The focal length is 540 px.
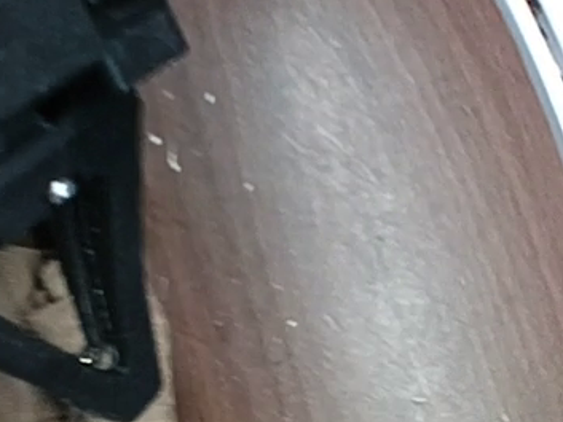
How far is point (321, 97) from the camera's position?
170mm

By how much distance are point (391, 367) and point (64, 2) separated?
13.6 cm

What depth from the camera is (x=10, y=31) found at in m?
0.06

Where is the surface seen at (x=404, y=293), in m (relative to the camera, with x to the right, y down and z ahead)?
(0.038, 0.026, 0.163)

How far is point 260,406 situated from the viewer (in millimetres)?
150

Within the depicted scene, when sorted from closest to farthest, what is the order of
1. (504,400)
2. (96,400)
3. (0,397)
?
1. (96,400)
2. (0,397)
3. (504,400)

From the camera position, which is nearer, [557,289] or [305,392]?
[305,392]

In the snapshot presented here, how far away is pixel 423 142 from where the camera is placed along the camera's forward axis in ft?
0.57

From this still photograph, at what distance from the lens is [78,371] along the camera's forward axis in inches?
4.19

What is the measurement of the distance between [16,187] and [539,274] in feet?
0.54

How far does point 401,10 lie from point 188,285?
0.12m

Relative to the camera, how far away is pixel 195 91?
164 millimetres

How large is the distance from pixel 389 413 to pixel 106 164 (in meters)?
0.11

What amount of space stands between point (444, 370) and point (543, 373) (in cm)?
4.0

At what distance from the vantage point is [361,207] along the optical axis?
0.17 m

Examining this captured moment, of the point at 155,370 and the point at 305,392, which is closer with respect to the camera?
the point at 155,370

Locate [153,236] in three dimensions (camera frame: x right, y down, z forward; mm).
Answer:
(-37, 8, 154)

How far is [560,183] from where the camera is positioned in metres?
0.18

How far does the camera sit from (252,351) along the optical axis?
0.500 feet

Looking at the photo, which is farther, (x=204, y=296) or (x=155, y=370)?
(x=204, y=296)

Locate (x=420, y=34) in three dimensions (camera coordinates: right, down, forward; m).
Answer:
(0.050, -0.063, 0.181)

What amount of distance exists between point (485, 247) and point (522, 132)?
0.05 metres

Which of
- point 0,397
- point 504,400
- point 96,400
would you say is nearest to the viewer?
point 96,400
